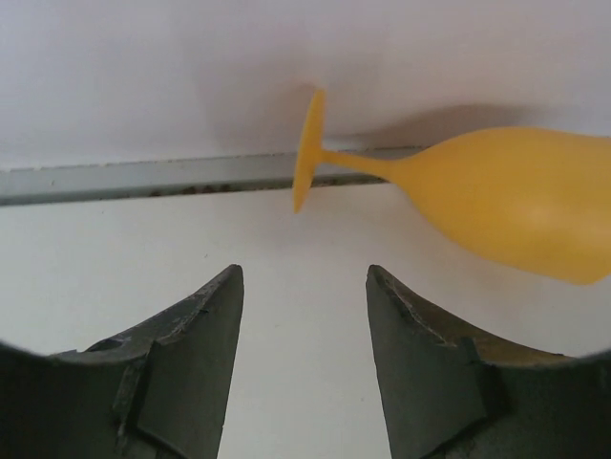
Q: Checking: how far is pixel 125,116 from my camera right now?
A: 23.0 cm
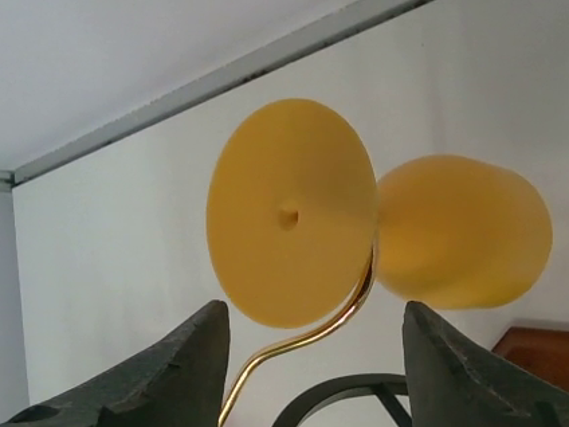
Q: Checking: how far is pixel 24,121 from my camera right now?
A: 69.8 cm
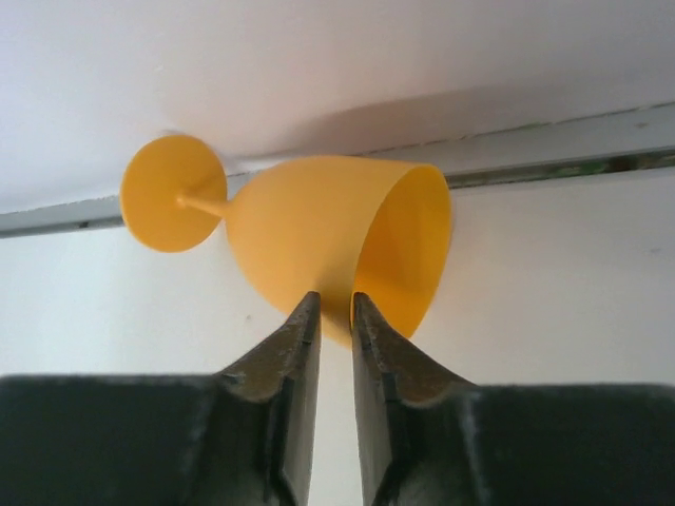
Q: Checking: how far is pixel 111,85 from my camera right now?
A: 19.7 cm
